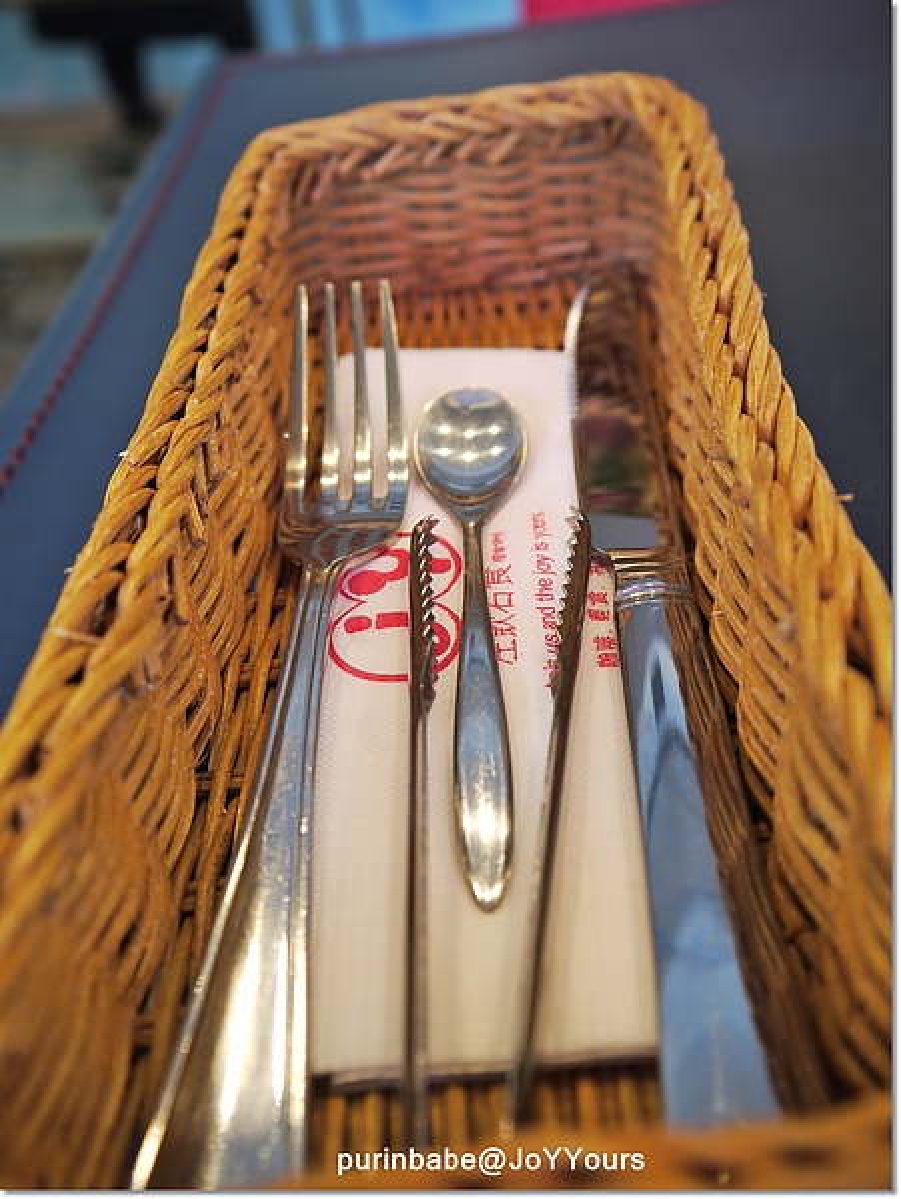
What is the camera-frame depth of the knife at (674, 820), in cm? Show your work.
Opposite edges: (579, 289), (722, 1124)
Real size across the line of sight ≈ 17.7 cm
Size in the image = √((722 − 579)² + (1124 − 289)²) = 847 px
Focal length ≈ 1110 px
Distance from the camera = focal length × real size ÷ size in the image = 1110 × 17.7 ÷ 847 = 23.2 cm
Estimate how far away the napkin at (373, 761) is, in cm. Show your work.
Opposite edges: (485, 351), (480, 1077)
Real size across the line of sight ≈ 14.9 cm
Size in the image = √((485 − 480)² + (1077 − 351)²) = 726 px
Distance from the camera = focal length × real size ÷ size in the image = 1110 × 14.9 ÷ 726 = 22.8 cm
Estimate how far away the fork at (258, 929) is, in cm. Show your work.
Opposite edges: (383, 278), (212, 1187)
Real size across the line of sight ≈ 17.9 cm
Size in the image = √((383 − 212)² + (1187 − 278)²) = 925 px
Distance from the camera = focal length × real size ÷ size in the image = 1110 × 17.9 ÷ 925 = 21.5 cm
